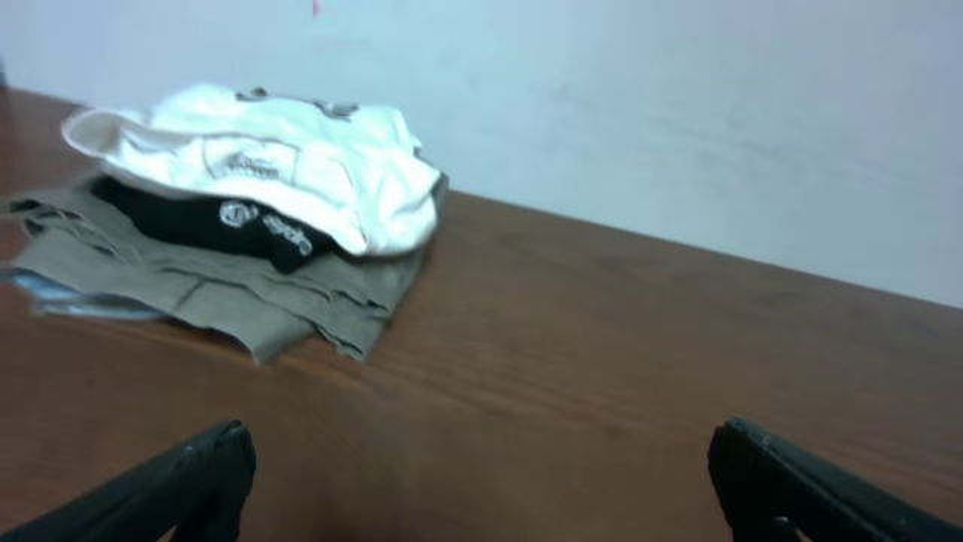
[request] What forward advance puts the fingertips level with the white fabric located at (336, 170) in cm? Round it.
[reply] 28 centimeters
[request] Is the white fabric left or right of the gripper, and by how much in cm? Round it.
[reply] left 11 centimeters
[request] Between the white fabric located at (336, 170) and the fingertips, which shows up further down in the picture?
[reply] the fingertips
